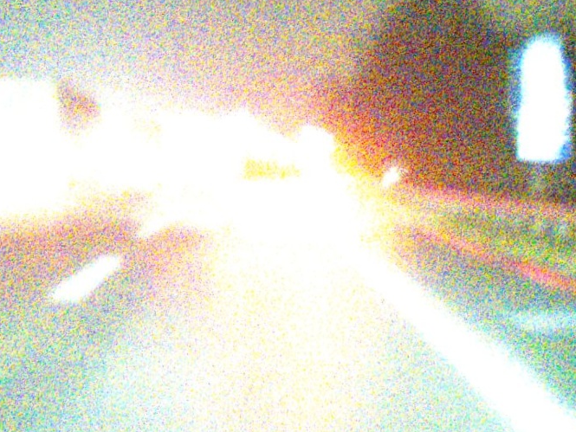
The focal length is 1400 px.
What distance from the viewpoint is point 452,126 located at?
32.3 metres

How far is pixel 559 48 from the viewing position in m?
31.9

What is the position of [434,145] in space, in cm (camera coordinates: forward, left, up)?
(3241, -339, 155)

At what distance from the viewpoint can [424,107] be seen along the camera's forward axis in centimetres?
3220

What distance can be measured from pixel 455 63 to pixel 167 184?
30.3 m

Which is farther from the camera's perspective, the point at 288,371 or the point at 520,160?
the point at 520,160

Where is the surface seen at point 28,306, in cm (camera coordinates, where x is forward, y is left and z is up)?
(1398, 259, -86)

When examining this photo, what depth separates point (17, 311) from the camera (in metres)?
13.7

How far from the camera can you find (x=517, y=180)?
105 ft

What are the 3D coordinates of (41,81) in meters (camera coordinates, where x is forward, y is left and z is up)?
(46.62, 8.25, 4.29)

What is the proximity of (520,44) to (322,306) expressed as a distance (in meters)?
19.2

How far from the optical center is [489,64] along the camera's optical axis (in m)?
32.1

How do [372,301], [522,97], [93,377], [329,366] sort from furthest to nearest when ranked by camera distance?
[522,97], [372,301], [329,366], [93,377]

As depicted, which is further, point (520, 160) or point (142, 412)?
point (520, 160)

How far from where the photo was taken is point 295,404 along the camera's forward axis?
8646 millimetres

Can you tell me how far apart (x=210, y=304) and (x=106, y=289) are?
234 centimetres

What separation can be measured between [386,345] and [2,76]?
1458 inches

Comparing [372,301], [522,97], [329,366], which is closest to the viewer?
[329,366]

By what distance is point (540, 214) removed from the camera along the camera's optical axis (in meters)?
32.0

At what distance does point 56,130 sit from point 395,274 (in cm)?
3023

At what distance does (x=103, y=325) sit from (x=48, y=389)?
10.7 ft

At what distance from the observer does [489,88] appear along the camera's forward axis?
105ft

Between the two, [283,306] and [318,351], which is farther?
[283,306]
